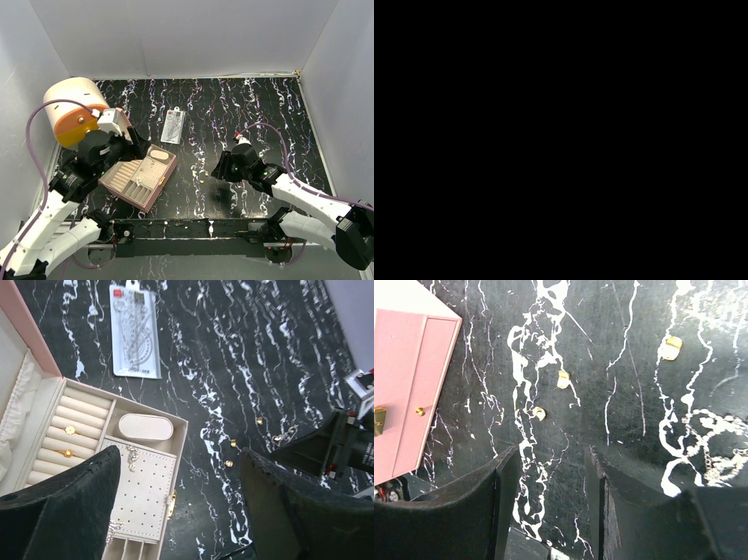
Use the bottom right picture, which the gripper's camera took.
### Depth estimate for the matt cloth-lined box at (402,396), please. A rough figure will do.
around 0.25 m

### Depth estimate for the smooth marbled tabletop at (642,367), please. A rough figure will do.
around 0.17 m

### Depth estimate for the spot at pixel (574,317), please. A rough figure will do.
around 0.19 m

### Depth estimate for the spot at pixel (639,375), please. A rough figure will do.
around 0.18 m

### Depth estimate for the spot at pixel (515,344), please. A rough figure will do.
around 0.22 m

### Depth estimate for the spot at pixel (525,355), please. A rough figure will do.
around 0.22 m

